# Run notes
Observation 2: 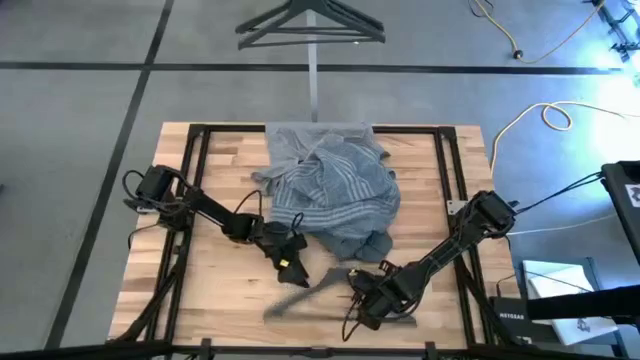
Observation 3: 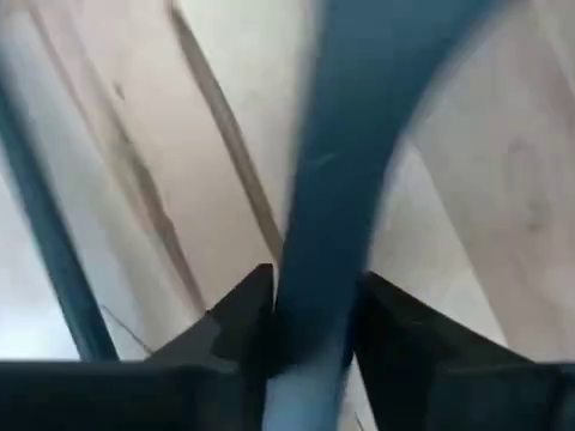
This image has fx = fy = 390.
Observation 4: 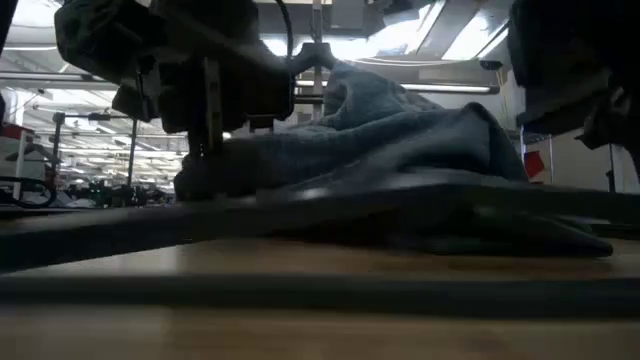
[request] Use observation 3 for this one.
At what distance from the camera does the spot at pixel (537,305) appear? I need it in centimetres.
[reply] 11.7 cm, roughly.
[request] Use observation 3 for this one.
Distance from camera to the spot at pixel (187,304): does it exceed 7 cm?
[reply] yes
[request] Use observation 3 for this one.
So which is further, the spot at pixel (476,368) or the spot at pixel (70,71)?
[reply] The spot at pixel (70,71) is the farther one.
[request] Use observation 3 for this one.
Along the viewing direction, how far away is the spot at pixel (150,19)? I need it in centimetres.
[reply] The camera is 11.7 cm from the spot at pixel (150,19).
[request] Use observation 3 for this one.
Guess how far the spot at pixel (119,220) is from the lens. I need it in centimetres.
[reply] Somewhere near 12.6 cm.
